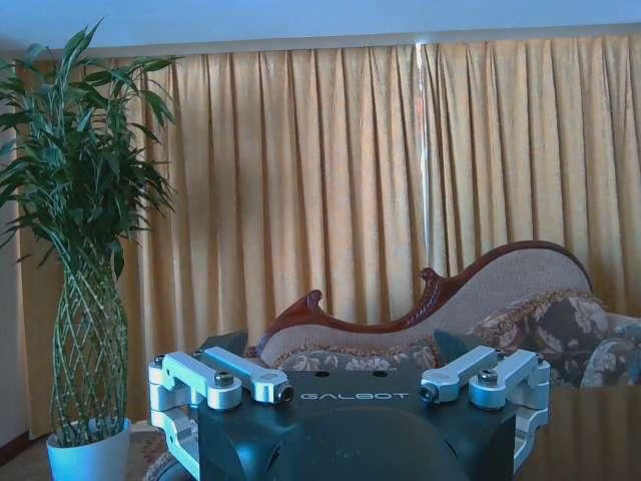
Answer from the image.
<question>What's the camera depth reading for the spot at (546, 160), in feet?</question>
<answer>8.2ft.</answer>
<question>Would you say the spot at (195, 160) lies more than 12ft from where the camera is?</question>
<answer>No.</answer>
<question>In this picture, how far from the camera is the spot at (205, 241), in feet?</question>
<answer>8.0ft.</answer>
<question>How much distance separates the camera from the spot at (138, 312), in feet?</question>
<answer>7.9ft.</answer>
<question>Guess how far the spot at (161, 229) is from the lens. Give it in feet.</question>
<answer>8.0ft.</answer>
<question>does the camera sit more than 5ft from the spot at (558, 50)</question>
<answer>Yes.</answer>
